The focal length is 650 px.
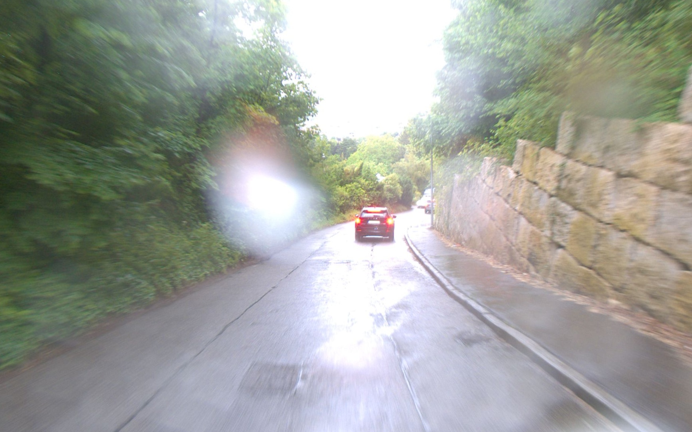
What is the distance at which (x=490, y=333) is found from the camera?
801 cm

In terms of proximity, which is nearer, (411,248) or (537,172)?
(537,172)

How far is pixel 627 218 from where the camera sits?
8.58 m

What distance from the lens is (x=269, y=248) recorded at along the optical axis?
2204 centimetres

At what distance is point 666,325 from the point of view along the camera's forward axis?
709 centimetres

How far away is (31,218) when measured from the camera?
7368 mm

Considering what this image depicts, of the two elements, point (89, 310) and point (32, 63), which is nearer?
point (89, 310)

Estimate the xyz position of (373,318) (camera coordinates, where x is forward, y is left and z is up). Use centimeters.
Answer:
(907, -39, -137)

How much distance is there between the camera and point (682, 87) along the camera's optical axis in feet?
27.1

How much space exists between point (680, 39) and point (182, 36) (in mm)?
7521

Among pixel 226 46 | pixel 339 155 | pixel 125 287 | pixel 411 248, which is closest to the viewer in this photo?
pixel 125 287

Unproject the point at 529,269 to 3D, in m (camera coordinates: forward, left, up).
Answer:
(12.77, -3.64, -1.03)

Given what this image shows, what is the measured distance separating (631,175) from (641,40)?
178cm

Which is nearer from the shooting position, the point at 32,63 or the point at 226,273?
the point at 32,63

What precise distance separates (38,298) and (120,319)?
1553 mm

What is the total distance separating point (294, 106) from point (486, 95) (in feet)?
25.6

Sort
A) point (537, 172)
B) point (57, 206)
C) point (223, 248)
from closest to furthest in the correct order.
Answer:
point (57, 206) → point (537, 172) → point (223, 248)

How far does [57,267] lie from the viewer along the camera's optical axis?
7843 mm

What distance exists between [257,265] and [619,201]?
9929 millimetres

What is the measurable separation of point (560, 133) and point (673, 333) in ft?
20.4

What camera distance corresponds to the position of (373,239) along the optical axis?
28.0 metres

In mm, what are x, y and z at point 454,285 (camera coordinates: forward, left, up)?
(11984, -2016, -1228)

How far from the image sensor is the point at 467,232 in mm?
21309
